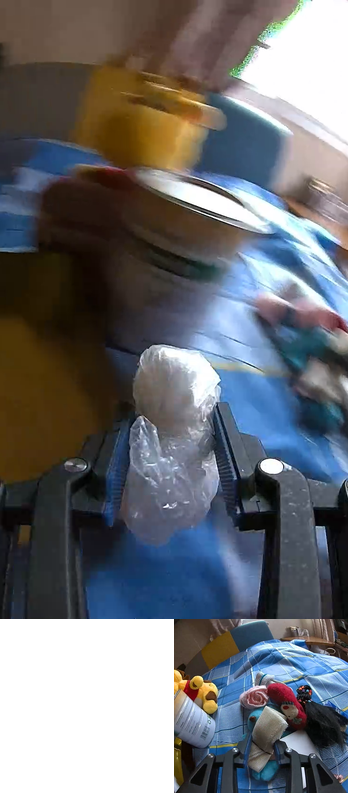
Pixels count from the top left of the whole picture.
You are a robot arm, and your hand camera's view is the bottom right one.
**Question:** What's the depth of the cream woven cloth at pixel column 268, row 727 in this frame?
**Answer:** about 0.098m

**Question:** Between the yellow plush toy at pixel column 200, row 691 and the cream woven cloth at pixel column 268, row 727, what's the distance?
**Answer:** about 0.270m

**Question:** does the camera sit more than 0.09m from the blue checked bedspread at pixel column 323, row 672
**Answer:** yes

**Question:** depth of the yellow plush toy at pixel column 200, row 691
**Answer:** about 0.230m

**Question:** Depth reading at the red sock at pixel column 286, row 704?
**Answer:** about 0.120m

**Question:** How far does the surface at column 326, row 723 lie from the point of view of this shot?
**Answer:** about 0.090m

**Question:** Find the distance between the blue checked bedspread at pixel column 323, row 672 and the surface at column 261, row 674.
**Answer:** about 0.234m

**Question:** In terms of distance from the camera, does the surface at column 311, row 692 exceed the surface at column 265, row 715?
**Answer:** yes

